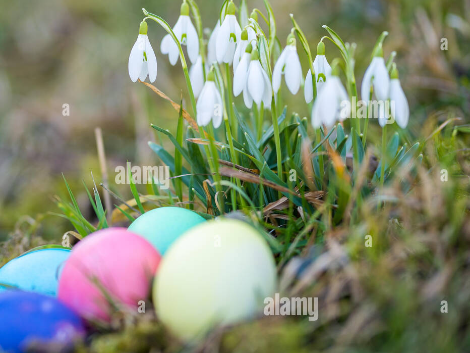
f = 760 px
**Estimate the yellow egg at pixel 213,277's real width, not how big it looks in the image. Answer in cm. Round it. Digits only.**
5

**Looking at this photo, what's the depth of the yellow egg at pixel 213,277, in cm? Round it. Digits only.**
27

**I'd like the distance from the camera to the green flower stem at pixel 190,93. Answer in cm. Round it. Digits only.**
32

